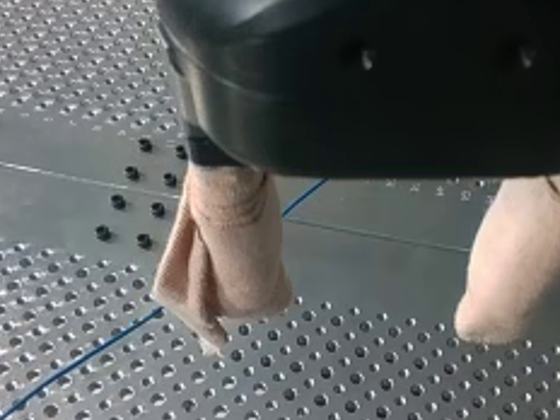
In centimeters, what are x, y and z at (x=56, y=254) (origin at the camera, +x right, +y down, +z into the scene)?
(-15.7, 3.2, 53.2)

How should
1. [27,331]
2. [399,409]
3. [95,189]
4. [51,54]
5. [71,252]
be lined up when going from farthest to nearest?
[51,54] → [95,189] → [71,252] → [27,331] → [399,409]

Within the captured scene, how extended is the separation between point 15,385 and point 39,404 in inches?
0.84

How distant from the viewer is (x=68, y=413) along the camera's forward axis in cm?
45.6

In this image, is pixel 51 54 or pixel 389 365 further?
pixel 51 54

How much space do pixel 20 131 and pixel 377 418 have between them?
36.3 centimetres

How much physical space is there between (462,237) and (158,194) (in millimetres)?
233

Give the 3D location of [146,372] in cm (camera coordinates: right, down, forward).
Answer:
(-8.5, 10.4, 47.3)

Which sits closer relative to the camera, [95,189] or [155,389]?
[155,389]

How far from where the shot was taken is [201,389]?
18.34 inches

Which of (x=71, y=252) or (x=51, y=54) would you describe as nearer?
(x=71, y=252)

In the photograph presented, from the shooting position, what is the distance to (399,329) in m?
0.493

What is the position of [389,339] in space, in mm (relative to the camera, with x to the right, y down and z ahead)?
(74, 87, 488)

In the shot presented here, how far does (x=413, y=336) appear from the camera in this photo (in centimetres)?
48.9

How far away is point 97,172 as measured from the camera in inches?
22.86

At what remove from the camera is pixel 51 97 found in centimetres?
63.2

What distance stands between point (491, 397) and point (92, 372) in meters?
0.256

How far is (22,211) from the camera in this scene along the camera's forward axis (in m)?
0.556

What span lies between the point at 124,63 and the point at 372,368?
0.355 metres

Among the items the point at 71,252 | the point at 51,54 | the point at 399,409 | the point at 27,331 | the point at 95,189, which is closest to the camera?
the point at 399,409

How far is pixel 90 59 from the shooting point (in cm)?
66.4

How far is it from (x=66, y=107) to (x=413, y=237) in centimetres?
30.5

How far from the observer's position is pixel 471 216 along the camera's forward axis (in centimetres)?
55.6
